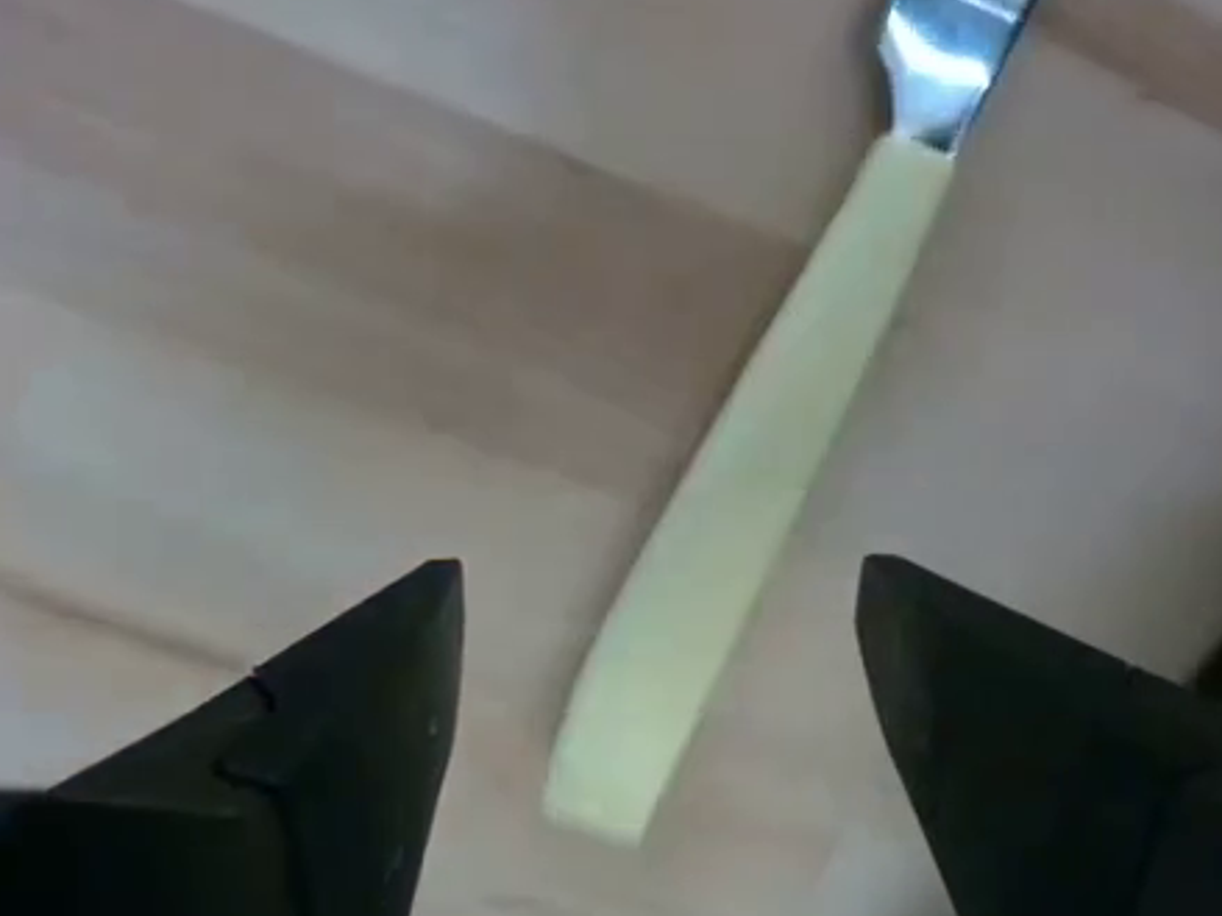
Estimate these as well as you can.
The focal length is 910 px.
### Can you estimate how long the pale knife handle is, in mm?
110 millimeters.

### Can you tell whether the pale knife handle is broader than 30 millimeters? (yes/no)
No.

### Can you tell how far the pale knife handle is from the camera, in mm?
129 millimeters.

